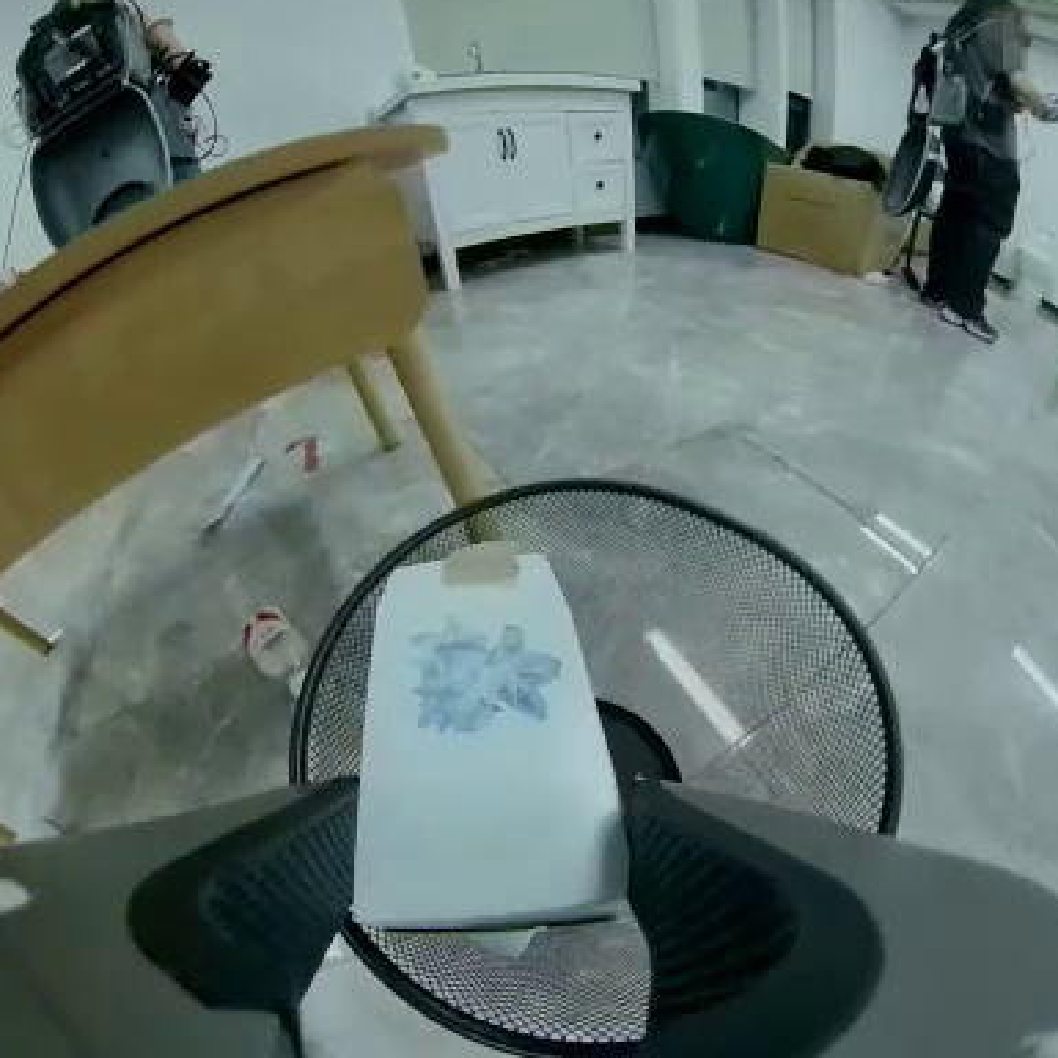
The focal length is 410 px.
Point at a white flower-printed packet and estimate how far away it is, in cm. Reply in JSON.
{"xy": [485, 721], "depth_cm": 10.2}
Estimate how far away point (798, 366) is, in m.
0.77
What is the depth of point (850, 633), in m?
0.15
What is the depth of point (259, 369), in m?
0.22
